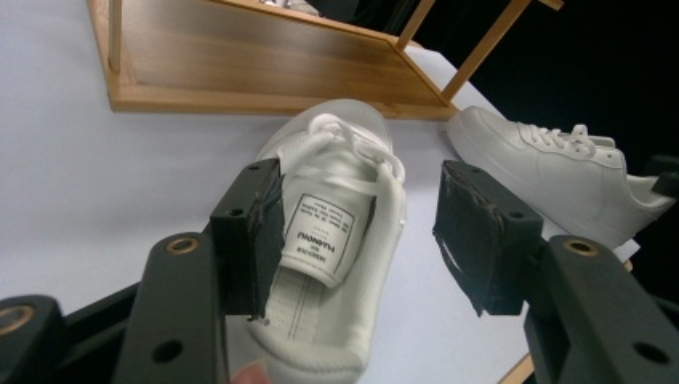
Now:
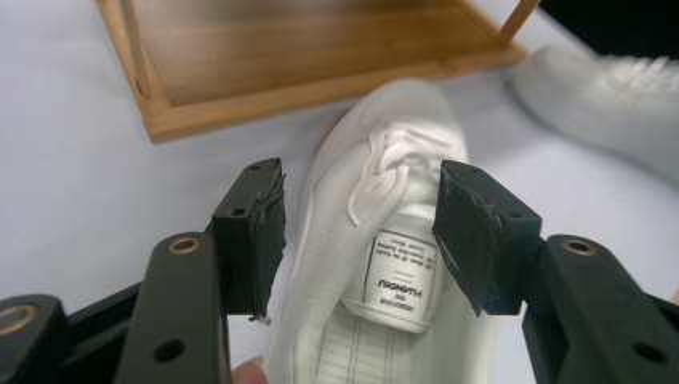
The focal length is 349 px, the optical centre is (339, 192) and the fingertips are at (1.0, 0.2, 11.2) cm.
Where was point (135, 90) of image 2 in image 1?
[105, 65]
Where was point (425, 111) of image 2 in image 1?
[363, 121]
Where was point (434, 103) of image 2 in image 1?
[373, 119]
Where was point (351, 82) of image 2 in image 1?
[306, 101]
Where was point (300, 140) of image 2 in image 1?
[251, 136]
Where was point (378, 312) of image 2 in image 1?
[294, 259]
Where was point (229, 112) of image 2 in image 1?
[192, 100]
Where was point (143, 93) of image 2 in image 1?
[112, 69]
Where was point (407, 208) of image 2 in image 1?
[331, 179]
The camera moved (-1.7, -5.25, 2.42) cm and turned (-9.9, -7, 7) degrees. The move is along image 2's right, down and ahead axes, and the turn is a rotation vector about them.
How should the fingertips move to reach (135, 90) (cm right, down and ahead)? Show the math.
Same point in image 1: (105, 65)
Lens distortion: small
Corrected for the turn = (105, 65) rotated by (9.9, 7, -7) degrees = (132, 32)
Disparity in y = 32 - 90 = -58 px
Pixels from centre = 32 - 192 = -160 px
Depth = (focal length × move down - pixels from centre × move ahead) / disparity = (349 × (-5.25) - (-160) × 2.42) / (-58) = (-1832.25 - (-387.2)) / (-58) = -1445.05 / (-58) = 24.9 cm
Right of the camera ≈ -14.8 cm
Down from the camera ≈ -7.3 cm
From the fingertips = (right, down, depth) - fingertips = (-14.8, -7.3, 24.9) - (1.0, 0.2, 11.2) = (-15.8, -7.5, 13.7) cm
Would closing now pinch that exact spot? no
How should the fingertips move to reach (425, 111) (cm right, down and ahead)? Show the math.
Same point in image 1: (363, 121)
Lens distortion: small
Corrected for the turn = (363, 121) rotated by (9.9, 7, -7) degrees = (396, 48)
Disparity in y = 48 - 111 = -63 px
Pixels from centre = 48 - 192 = -144 px
Depth = (focal length × move down - pixels from centre × move ahead) / disparity = (349 × (-5.25) - (-144) × 2.42) / (-63) = (-1832.25 - (-348.48)) / (-63) = -1483.77 / (-63) = 23.6 cm
Right of the camera = (x - centre x) × depth / focal length = (425 - 339) × 23.6 / 349 = 5.8 cm
Down from the camera = (y - centre y) × depth / focal length = (111 - 192) × 23.6 / 349 = -5.5 cm
From the fingertips = (right, down, depth) - fingertips = (5.8, -5.5, 23.6) - (1.0, 0.2, 11.2) = (4.8, -5.7, 12.4) cm
Would closing now pinch that exact spot? no
